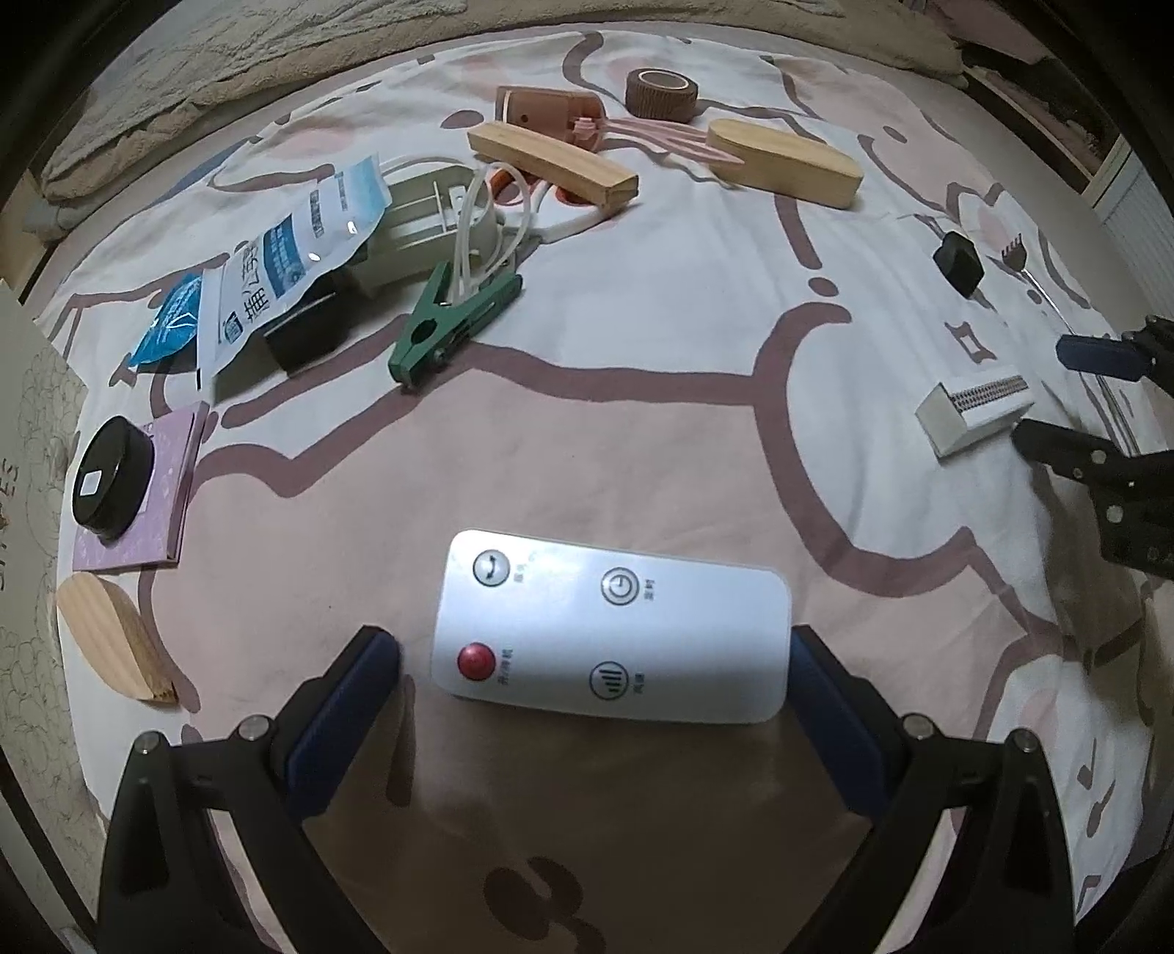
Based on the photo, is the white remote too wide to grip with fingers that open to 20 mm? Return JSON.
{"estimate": true}
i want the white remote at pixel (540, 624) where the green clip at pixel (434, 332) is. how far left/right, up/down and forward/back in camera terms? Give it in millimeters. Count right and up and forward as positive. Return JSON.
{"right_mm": -34, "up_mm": 76, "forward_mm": 24}
